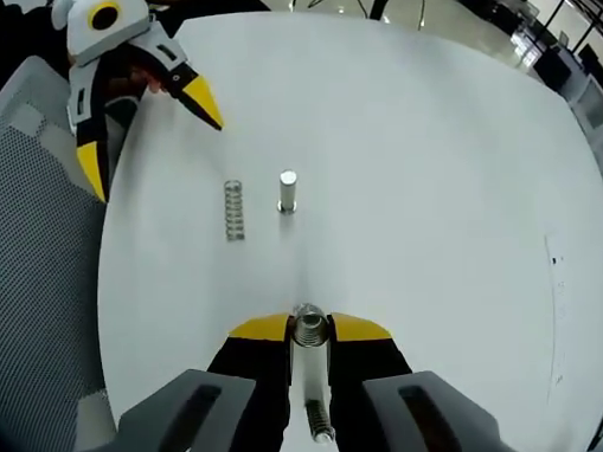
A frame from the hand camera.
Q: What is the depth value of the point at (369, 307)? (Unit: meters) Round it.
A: 0.20 m.
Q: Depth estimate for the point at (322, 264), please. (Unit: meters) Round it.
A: 0.21 m.
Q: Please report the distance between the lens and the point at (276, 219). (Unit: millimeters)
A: 219 mm.
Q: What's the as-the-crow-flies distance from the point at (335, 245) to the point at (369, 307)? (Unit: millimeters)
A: 61 mm.
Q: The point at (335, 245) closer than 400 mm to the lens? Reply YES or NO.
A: YES.
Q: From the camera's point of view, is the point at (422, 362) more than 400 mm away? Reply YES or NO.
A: NO.
